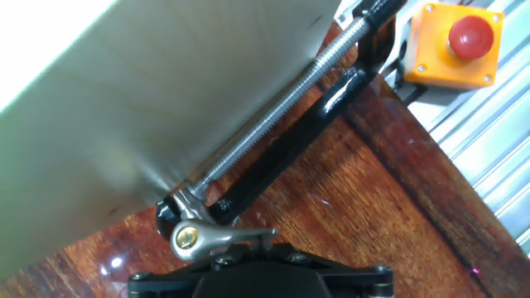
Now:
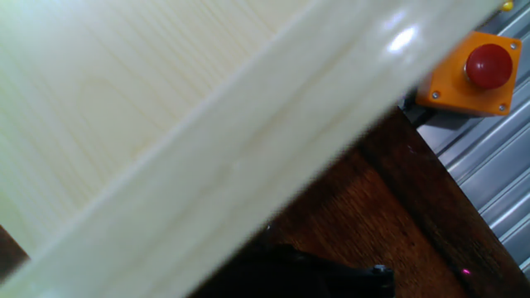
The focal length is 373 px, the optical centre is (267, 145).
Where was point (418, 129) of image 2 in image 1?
[409, 106]
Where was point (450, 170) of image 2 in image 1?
[442, 145]
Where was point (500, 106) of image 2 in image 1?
[485, 77]
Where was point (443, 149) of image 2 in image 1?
[435, 126]
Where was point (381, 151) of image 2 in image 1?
[373, 128]
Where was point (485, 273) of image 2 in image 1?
[482, 246]
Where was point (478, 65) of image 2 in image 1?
[461, 37]
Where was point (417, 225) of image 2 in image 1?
[412, 200]
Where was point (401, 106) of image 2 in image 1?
[391, 84]
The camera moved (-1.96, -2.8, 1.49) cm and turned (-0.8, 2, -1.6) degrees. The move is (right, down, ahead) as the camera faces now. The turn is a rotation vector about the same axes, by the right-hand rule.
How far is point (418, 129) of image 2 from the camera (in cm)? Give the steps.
Same point in image 1: (409, 106)
Lens distortion: small
Without the rotation = (409, 106) rotated by (0.8, -2, 1.6) degrees = (396, 105)
Shift in y = 105 - 129 = -24 px
Pixels from centre = 105 - 145 = -40 px
Depth = (focal length * move down - pixels from centre * move ahead) / shift = (373 * (-2.8) - (-40) * 1.49) / (-24) = (-1044.4 - (-59.6)) / (-24) = -984.8 / (-24) = 41.0 cm
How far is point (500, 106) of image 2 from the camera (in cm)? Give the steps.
Same point in image 1: (485, 77)
Lens distortion: small
Without the rotation = (485, 77) rotated by (0.8, -2, 1.6) degrees = (470, 79)
Shift in x = 470 - 500 = -30 px
Pixels from centre = 470 - 267 = 203 px
Depth = (focal length * move right - pixels from centre * move ahead) / shift = (373 * (-1.96) - 203 * 1.49) / (-30) = (-731.08 - 302.47) / (-30) = -1033.55 / (-30) = 34.5 cm
